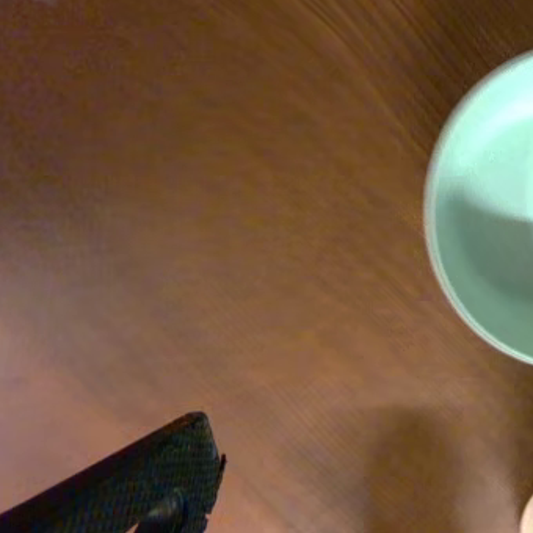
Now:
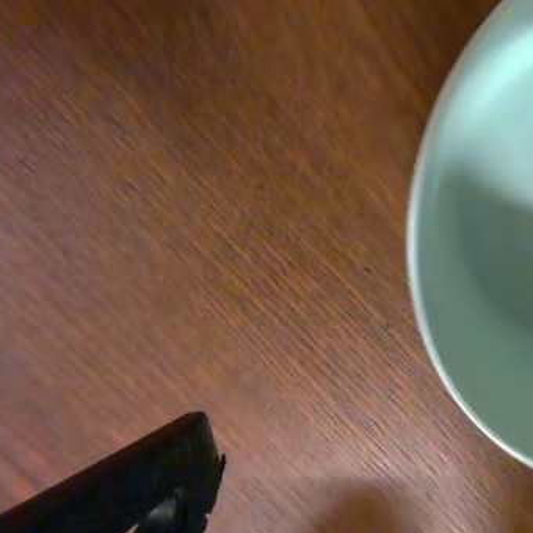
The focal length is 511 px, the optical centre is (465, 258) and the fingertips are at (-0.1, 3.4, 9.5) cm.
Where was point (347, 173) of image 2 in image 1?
[390, 204]
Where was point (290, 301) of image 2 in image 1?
[360, 285]
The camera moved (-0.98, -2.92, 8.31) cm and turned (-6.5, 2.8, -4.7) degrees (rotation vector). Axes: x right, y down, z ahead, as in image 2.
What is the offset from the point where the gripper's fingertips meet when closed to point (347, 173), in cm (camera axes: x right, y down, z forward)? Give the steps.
In image 1: (390, 204)
Lens distortion: small
With the camera's turn undone = (390, 204) rotated by (6.5, -2.8, 4.7) degrees = (370, 137)
Parallax in y = 137 - 173 = -36 px
Pixels from centre = 137 - 258 = -121 px
Depth = (focal length * move down - pixels from centre * move ahead) / parallax = (511 * (-2.92) - (-121) * 8.31) / (-36) = (-1492.12 - (-1005.51)) / (-36) = -486.61 / (-36) = 13.5 cm
Right of the camera = (x - centre x) * depth / focal length = (347 - 465) * 13.5 / 511 = -3.1 cm
Down from the camera = (y - centre y) * depth / focal length = (173 - 258) * 13.5 / 511 = -2.2 cm
From the fingertips = (right, down, depth) - fingertips = (-3.1, -2.2, 13.5) - (-0.1, 3.4, 9.5) = (-3.0, -5.6, 4.0) cm
Would the fingertips close on that exact spot? no
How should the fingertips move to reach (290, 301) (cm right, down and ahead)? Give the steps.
In image 1: (360, 285)
Lens distortion: small
With the camera's turn undone = (360, 285) rotated by (6.5, -2.8, 4.7) degrees = (334, 217)
Parallax in y = 217 - 301 = -84 px
Pixels from centre = 217 - 258 = -41 px
Depth = (focal length * move down - pixels from centre * move ahead) / parallax = (511 * (-2.92) - (-41) * 8.31) / (-84) = (-1492.12 - (-340.71)) / (-84) = -1151.41 / (-84) = 13.7 cm
Right of the camera = (x - centre x) * depth / focal length = (290 - 465) * 13.7 / 511 = -4.7 cm
Down from the camera = (y - centre y) * depth / focal length = (301 - 258) * 13.7 / 511 = 1.2 cm
From the fingertips = (right, down, depth) - fingertips = (-4.7, 1.2, 13.7) - (-0.1, 3.4, 9.5) = (-4.6, -2.2, 4.2) cm
Would the fingertips close on that exact spot? no
